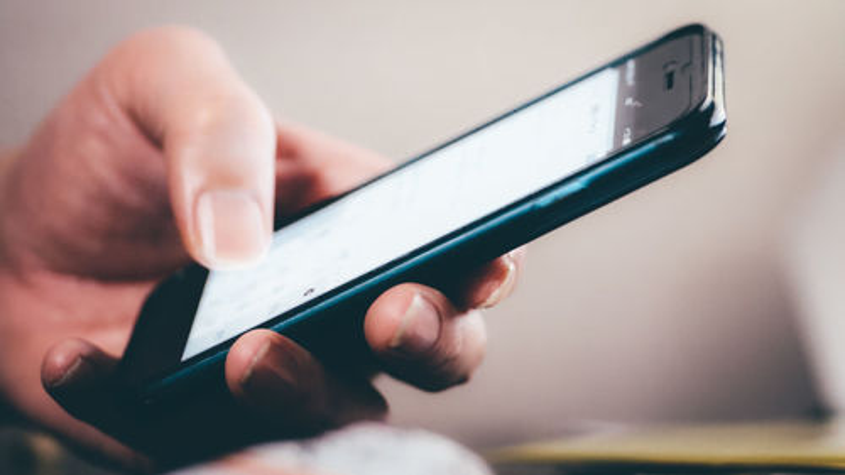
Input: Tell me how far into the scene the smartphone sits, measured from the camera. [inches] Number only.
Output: 5.5
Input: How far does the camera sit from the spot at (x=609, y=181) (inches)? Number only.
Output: 4.8
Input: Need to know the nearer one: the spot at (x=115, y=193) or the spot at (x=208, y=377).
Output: spot at (x=208, y=377)
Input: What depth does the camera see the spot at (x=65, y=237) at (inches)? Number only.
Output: 7.8
